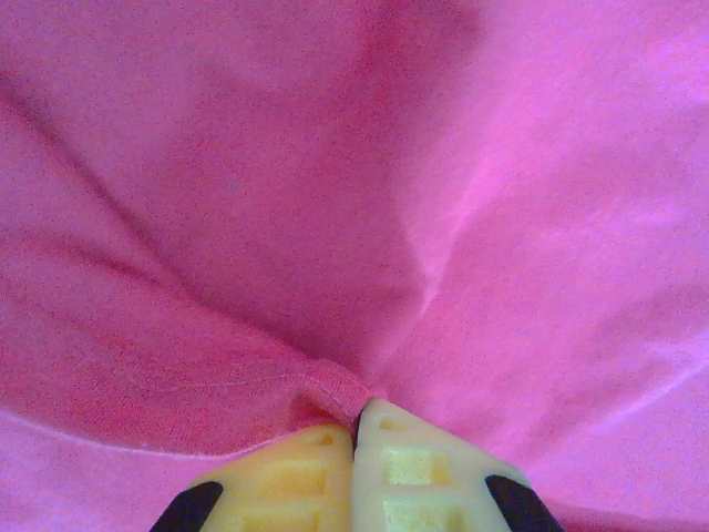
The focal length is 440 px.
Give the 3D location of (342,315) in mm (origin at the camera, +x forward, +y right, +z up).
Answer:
(118, -2, -13)

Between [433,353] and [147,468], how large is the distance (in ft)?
0.300

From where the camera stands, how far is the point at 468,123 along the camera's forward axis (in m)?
0.107

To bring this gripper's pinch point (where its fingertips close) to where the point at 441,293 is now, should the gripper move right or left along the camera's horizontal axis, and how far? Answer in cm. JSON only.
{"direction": "right", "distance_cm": 2.5}

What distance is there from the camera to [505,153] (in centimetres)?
11.1

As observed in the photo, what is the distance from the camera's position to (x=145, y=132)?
98 millimetres

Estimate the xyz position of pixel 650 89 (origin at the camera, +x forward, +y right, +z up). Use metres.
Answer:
(0.110, 0.077, 0.045)

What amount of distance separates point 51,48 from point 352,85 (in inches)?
2.51

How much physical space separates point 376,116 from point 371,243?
0.102 ft

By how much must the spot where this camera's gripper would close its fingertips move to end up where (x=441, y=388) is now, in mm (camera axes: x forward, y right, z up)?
(39, 27, -2)

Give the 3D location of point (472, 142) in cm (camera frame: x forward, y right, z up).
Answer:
(10.8, 3.1, 3.1)

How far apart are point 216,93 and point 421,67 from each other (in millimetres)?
47

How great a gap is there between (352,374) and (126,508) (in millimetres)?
84

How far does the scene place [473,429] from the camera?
0.140m

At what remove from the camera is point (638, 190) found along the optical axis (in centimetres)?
11.9

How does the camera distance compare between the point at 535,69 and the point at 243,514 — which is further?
the point at 535,69

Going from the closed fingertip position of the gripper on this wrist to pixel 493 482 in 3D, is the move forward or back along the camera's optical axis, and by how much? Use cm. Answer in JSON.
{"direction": "back", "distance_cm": 3.2}

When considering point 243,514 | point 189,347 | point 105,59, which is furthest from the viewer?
point 189,347

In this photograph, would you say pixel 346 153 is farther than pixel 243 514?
Yes

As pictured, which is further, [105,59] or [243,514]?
[105,59]

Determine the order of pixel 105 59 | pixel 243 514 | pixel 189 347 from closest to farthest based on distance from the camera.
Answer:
pixel 243 514 < pixel 105 59 < pixel 189 347

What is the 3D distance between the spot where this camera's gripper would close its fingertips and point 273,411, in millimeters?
26

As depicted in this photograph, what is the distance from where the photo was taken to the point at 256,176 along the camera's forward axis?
104 millimetres

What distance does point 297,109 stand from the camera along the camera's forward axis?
100 mm

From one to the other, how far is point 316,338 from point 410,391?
35 millimetres

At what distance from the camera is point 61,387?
4.38 inches

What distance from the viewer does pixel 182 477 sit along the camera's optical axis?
13.0cm
